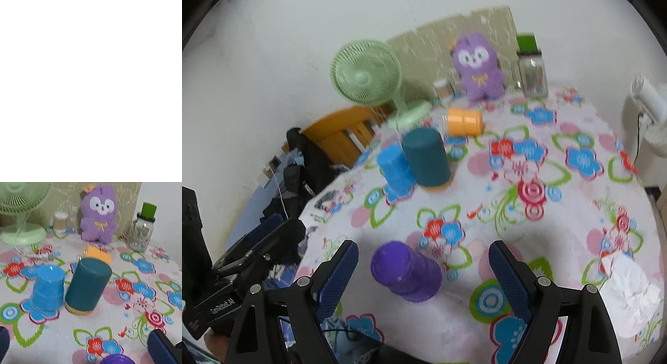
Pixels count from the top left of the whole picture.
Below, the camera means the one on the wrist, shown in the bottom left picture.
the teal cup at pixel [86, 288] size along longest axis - 12 cm.
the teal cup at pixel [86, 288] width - 6 cm.
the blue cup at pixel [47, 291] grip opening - 6 cm.
